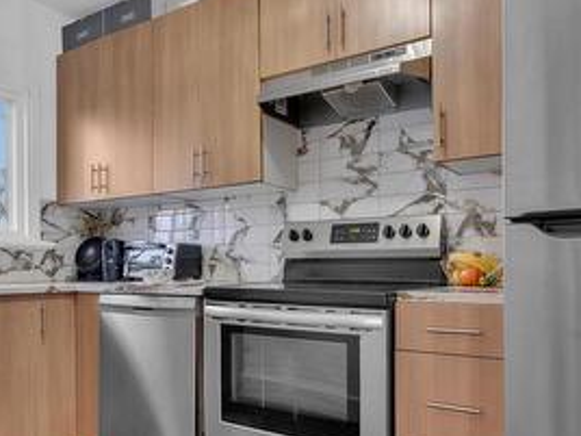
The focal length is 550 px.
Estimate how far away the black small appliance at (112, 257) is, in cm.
323.0
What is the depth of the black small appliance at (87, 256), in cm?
330.3
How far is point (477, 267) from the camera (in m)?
2.049
